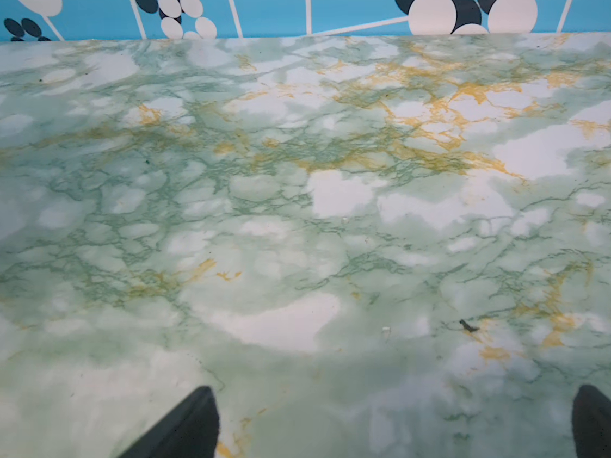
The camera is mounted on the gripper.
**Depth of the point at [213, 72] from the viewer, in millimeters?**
around 371 millimeters

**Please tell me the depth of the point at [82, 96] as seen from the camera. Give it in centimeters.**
around 37.9 centimeters

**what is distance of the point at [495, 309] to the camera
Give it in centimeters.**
around 17.1 centimeters

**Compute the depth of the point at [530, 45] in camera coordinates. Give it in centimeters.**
around 30.7 centimeters

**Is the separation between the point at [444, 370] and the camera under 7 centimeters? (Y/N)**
N

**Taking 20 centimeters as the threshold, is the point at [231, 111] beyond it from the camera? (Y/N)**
Y

